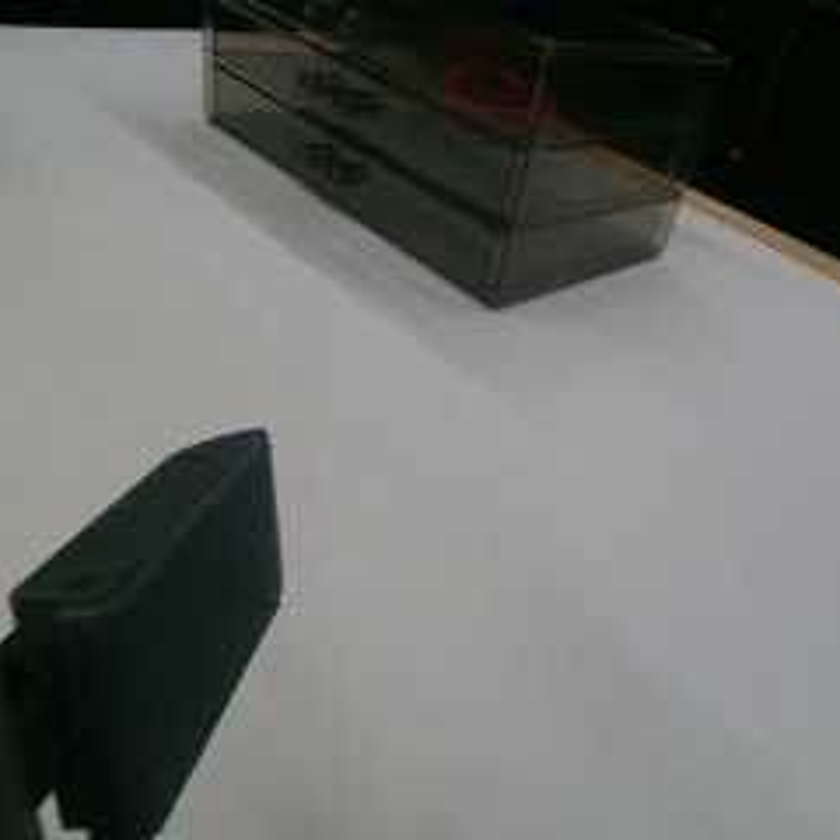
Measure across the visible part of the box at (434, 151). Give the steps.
Physical span: about 23.4 cm
Edges: (242, 142), (690, 165)
Span in pixels = sqrt((690 - 242)^2 + (165 - 142)^2) = 449 px
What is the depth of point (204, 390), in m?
0.240
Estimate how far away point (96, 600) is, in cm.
6.0
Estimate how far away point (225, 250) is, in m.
0.314
